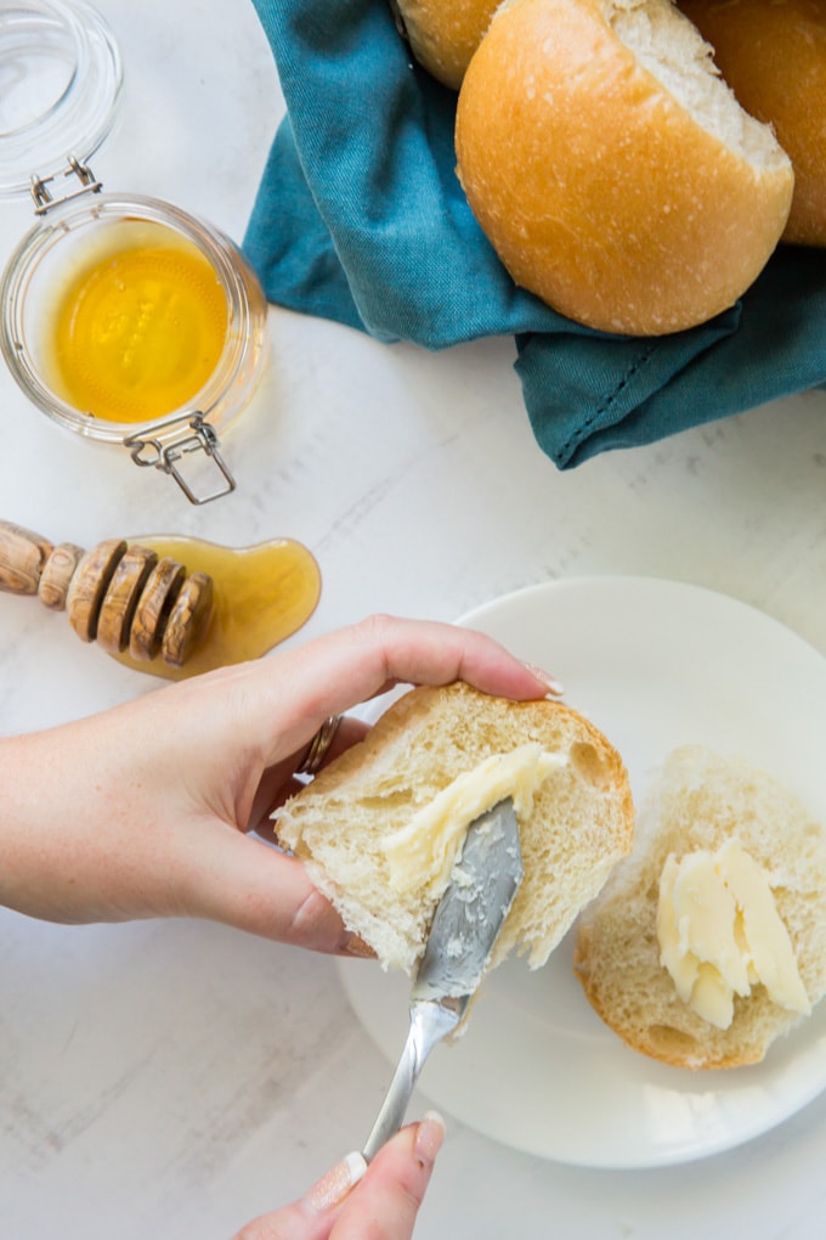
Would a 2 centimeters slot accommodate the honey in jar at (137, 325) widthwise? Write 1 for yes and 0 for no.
0
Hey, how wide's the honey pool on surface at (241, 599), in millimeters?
37
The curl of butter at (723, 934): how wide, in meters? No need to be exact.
0.03
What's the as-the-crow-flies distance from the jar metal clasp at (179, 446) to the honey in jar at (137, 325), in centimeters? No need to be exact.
4
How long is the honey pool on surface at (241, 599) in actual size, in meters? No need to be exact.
0.06
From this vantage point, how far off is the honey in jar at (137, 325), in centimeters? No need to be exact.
42
